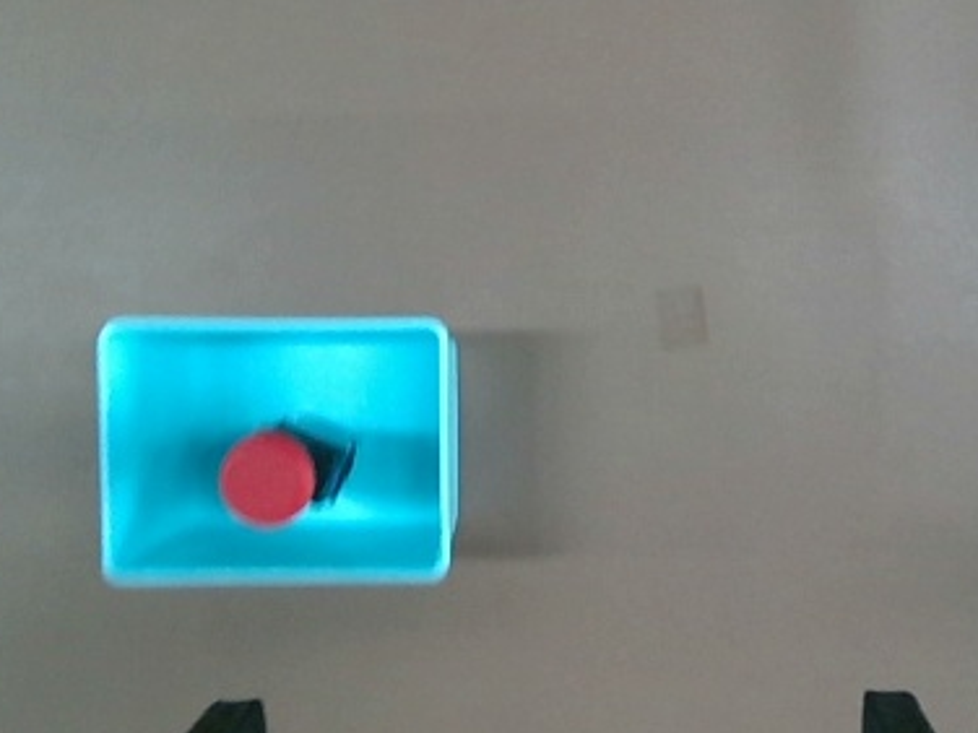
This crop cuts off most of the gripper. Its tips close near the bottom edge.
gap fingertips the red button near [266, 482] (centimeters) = 27.9
